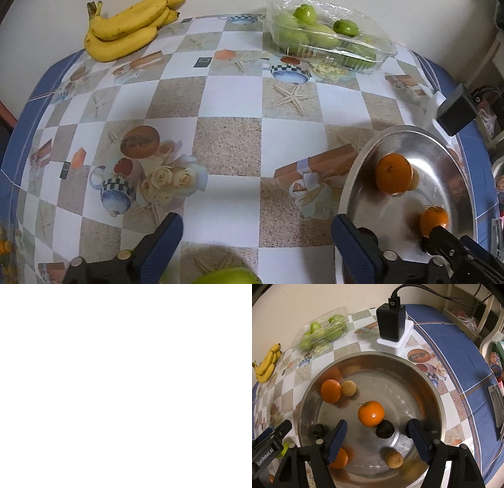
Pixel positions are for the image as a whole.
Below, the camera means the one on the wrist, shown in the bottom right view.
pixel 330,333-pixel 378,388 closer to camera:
Pixel 378,388
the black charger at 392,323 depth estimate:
14.0 cm
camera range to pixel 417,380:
14.6 cm
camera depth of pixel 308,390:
15.4 cm
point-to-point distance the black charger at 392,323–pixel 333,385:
13.6 cm
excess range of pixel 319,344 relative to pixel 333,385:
8.9 cm
